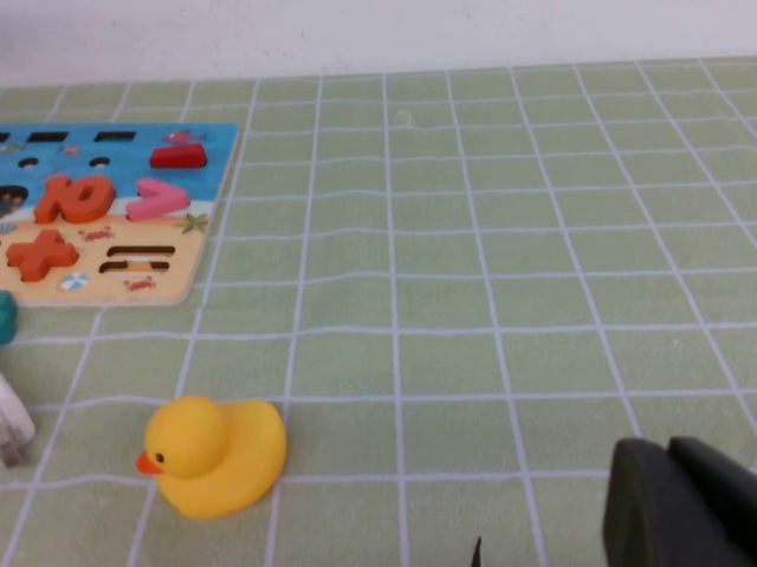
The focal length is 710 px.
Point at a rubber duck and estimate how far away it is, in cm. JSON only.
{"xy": [214, 454], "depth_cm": 27.9}
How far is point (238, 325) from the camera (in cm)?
37.6
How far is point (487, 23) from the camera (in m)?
0.557
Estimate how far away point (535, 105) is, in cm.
53.8
